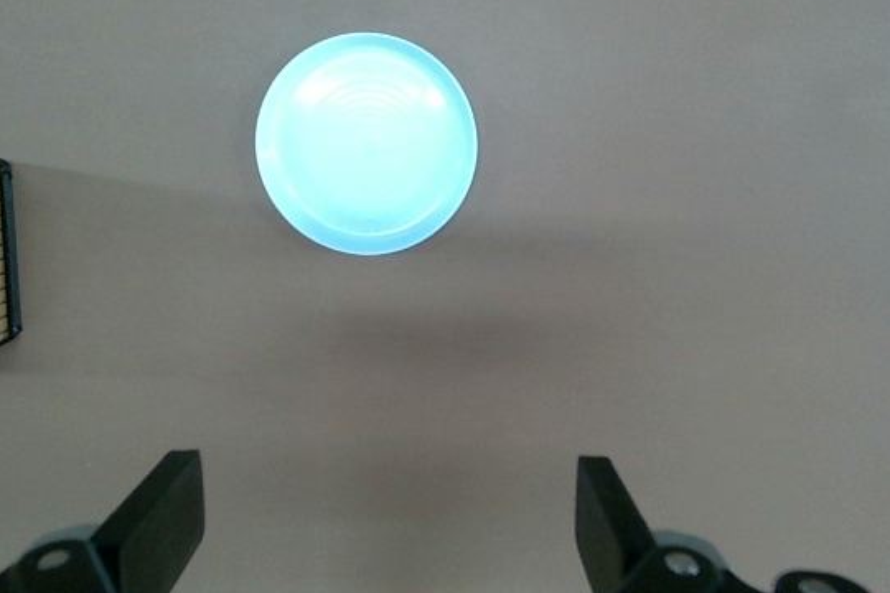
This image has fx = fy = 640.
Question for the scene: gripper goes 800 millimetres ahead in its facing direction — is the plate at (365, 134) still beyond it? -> No
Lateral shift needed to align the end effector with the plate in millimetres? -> It's 48 millimetres to the left.
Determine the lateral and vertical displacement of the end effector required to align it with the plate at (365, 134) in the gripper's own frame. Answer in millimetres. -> The gripper should go 48 millimetres to the left and 105 millimetres up.
